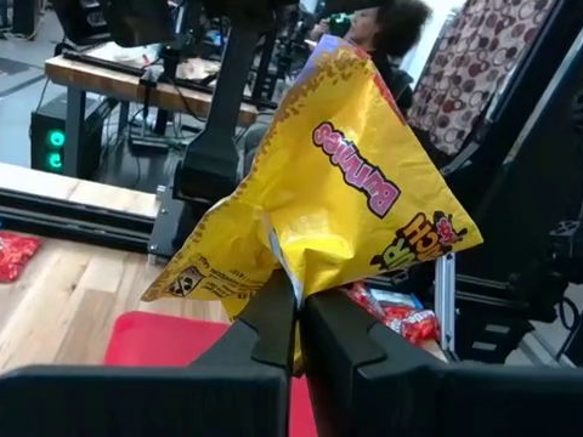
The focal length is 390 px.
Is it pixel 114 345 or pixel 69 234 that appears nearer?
pixel 114 345

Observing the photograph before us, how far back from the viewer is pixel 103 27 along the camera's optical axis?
19.9 centimetres

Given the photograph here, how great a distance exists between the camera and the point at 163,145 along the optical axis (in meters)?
2.451

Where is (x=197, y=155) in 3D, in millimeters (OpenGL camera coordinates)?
(-119, 79, -489)

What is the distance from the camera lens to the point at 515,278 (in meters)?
0.761

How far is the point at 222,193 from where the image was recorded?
1.664 feet

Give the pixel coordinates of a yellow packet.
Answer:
[339, 199]

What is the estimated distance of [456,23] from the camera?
137.59 inches

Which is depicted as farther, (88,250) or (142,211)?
(142,211)

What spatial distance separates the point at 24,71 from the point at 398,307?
14.911 feet

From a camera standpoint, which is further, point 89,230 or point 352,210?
point 89,230

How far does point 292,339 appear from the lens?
0.071 meters

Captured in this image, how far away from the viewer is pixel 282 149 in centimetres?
10.0

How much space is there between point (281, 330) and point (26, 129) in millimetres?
3335

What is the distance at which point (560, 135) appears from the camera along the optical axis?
6.198 ft

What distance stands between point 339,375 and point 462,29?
3979 millimetres

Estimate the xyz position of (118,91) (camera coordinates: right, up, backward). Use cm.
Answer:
(-63.2, 46.4, -139.2)

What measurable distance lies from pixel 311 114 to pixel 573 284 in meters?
0.835
